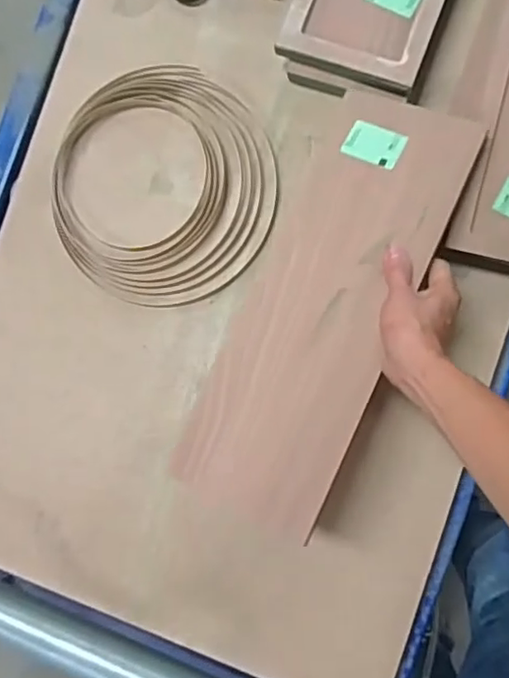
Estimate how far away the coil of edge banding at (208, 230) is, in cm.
70.0
